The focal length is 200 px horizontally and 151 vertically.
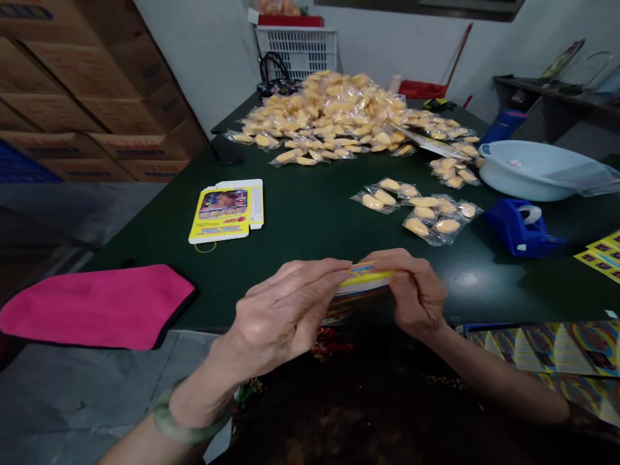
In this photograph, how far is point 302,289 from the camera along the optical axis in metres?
0.15

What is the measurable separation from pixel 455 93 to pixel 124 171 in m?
2.91

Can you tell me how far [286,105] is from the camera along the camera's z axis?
76.3cm

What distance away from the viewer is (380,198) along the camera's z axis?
1.503 ft

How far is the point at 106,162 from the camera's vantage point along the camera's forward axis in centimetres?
168.0

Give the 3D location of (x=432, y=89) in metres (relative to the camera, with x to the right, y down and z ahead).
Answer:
(0.908, -1.413, 1.379)

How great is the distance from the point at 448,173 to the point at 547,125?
1.85m

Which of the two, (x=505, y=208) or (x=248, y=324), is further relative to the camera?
(x=505, y=208)

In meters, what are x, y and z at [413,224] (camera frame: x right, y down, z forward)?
(0.213, -0.021, 0.392)

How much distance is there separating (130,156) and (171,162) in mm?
222

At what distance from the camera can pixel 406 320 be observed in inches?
6.51

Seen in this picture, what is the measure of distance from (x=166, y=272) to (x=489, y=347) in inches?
45.23

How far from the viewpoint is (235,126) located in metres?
0.80

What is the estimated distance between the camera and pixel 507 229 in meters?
0.36

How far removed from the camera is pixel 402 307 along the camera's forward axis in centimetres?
16.6

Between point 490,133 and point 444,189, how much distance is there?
358 millimetres

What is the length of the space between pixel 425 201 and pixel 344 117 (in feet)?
1.86

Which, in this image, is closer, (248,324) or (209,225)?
(248,324)

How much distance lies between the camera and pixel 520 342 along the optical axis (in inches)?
24.25

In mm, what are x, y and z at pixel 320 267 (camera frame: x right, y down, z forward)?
(9, 37, 162)
